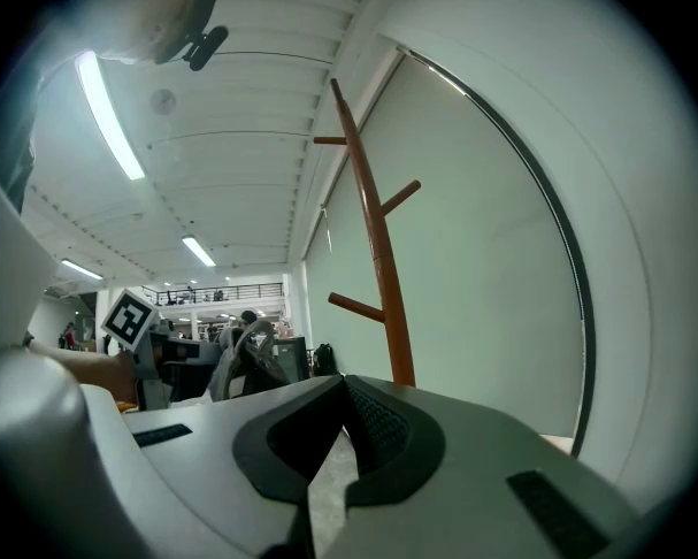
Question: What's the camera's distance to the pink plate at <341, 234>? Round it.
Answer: I can't see the pink plate here.

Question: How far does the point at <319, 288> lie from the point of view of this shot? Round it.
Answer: Somewhere near 266 centimeters.

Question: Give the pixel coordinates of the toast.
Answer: I can't find the toast in this picture.

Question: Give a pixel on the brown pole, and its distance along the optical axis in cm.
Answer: <381, 257>, 28 centimeters

